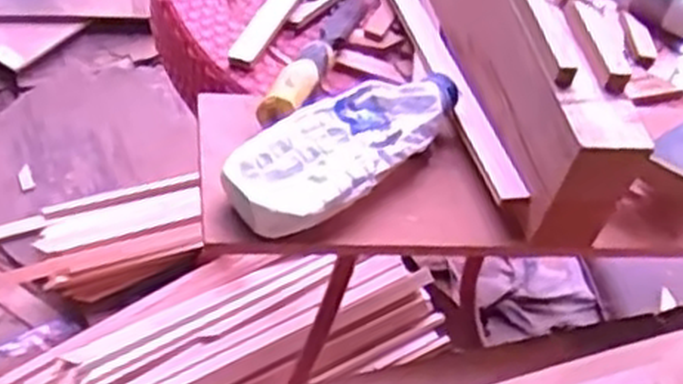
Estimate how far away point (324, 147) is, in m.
0.63
